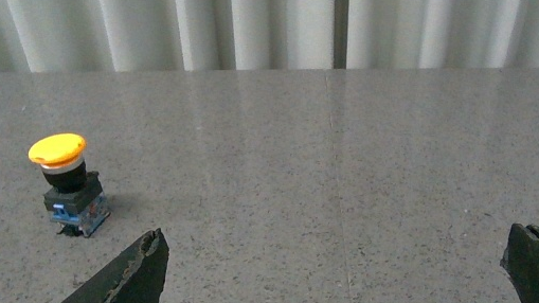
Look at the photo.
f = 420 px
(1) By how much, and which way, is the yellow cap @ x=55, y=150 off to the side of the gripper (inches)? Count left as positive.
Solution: 7.2
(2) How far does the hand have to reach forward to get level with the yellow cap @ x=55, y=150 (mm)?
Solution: 190
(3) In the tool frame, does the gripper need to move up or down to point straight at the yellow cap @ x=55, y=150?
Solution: down
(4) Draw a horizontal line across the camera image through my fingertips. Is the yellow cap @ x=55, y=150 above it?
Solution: yes
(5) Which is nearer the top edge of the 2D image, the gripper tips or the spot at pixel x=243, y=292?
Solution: the gripper tips
